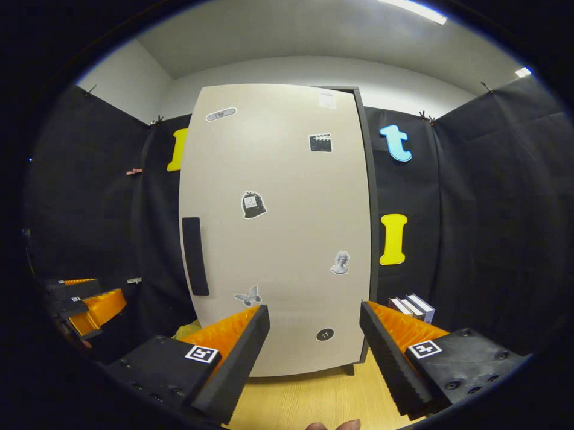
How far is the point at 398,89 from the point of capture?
1049 millimetres

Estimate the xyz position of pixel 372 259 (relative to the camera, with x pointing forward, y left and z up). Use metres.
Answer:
(0.364, -0.175, -0.104)

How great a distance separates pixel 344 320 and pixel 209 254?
322 millimetres

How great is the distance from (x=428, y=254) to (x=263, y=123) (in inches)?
46.30

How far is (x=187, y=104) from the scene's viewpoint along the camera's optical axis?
892 mm

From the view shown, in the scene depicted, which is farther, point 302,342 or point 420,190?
point 420,190

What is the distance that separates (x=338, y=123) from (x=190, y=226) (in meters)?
0.37

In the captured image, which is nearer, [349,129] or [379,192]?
[349,129]

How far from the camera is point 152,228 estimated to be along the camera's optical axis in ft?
2.49

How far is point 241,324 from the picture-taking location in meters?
0.11

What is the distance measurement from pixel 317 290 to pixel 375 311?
24.7 centimetres

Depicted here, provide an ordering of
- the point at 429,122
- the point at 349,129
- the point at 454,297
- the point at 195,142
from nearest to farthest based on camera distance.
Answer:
the point at 195,142 < the point at 349,129 < the point at 454,297 < the point at 429,122

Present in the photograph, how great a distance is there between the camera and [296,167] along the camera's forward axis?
33.9 centimetres

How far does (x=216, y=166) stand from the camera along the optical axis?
0.31 m

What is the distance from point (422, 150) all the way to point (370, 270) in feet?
3.65

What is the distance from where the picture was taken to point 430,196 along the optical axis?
3.099ft

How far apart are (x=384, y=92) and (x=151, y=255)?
1906 mm

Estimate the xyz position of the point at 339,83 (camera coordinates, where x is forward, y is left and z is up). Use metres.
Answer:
(1.060, -0.344, 1.097)

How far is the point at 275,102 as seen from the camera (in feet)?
1.08

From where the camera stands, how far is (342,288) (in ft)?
1.17

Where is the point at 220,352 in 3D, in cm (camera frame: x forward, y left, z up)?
(7.2, 3.8, -8.1)

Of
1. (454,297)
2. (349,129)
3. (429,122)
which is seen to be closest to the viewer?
(349,129)
